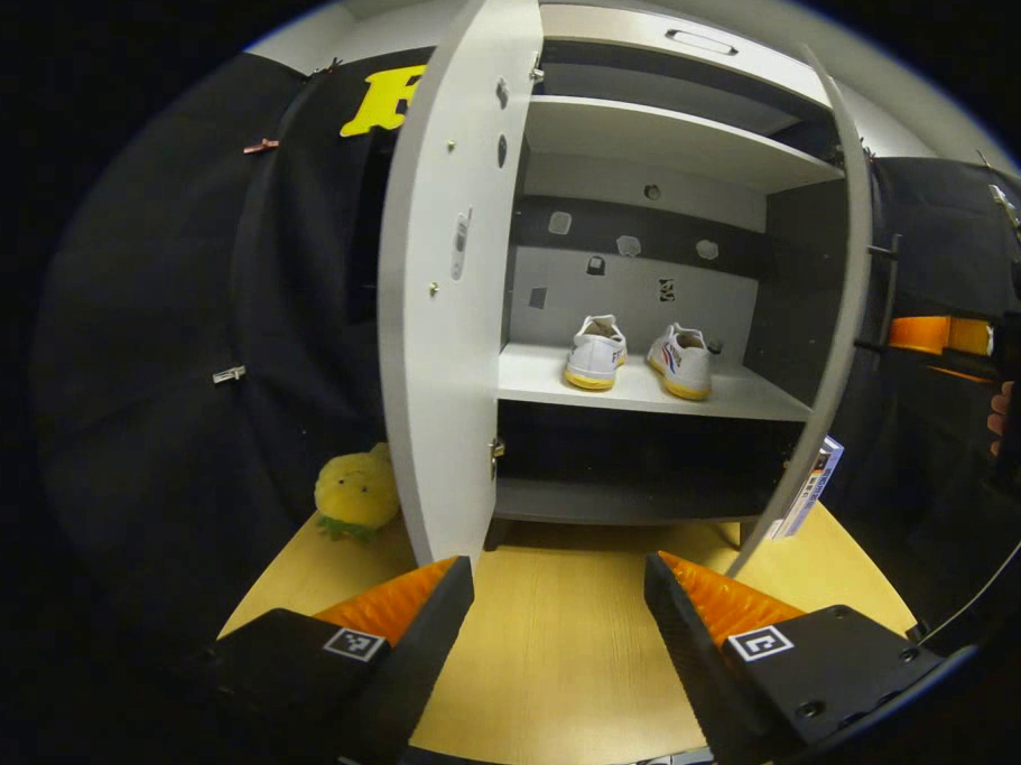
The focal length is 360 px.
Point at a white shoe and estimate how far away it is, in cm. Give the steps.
Location: (599, 342)
Opposite edges: (573, 344), (625, 360)
Apparent span = √((625 − 573)² + (360 − 344)²) = 54 px
True span ≈ 7.1 cm
Depth = focal length × true span / apparent span = 360 × 7.1 / 54 = 47.3 cm
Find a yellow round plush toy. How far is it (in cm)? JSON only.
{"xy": [355, 493], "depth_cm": 49.7}
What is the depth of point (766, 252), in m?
0.565
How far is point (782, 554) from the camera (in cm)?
50.3
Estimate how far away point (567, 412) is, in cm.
69.4
